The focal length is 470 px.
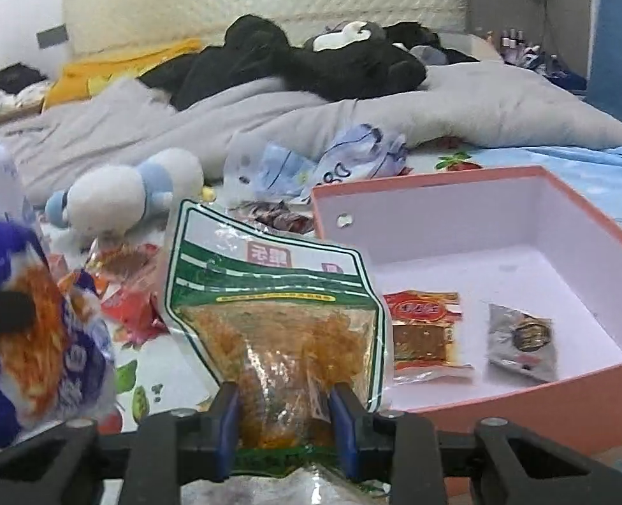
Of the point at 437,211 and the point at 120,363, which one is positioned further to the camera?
the point at 437,211

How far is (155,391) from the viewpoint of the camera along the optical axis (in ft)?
1.458

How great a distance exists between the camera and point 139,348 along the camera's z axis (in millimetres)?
501

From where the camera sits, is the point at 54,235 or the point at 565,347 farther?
the point at 54,235

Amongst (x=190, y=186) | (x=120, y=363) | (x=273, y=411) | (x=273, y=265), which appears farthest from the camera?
(x=190, y=186)

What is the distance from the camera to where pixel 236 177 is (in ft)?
2.540

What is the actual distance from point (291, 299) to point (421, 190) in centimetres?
41.8

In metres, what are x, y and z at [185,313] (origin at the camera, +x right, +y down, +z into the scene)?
(-0.044, 0.021, 0.163)

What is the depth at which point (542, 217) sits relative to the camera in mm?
572

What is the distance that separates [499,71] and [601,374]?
3.662 ft

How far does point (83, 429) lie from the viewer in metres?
0.080

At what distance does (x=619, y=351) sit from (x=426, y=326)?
0.725 feet

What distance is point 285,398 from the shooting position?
13.5 cm

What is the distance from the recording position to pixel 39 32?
1878mm

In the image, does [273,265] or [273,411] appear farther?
[273,265]

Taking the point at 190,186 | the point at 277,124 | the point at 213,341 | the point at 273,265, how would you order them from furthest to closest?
the point at 277,124
the point at 190,186
the point at 273,265
the point at 213,341

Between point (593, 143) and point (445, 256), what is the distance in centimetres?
55.1

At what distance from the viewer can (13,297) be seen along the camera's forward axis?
0.568 ft

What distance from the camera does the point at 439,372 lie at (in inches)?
16.93

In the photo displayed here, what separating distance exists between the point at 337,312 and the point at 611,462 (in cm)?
32.1

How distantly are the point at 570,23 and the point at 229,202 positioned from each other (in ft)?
6.039

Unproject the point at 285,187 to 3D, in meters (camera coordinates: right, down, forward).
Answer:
(-0.042, -0.108, 0.776)

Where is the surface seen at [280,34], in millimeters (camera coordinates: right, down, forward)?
(-83, -653, 1308)
